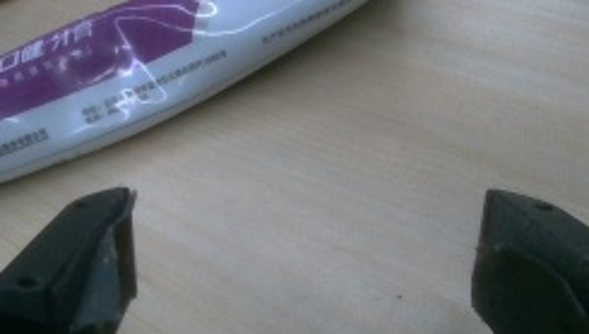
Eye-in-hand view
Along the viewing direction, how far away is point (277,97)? 164 mm
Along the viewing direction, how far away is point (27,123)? 144 mm
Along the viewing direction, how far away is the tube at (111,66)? 149 mm
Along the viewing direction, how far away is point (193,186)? 150 mm
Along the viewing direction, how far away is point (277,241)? 138 mm
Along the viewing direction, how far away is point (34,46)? 148 mm
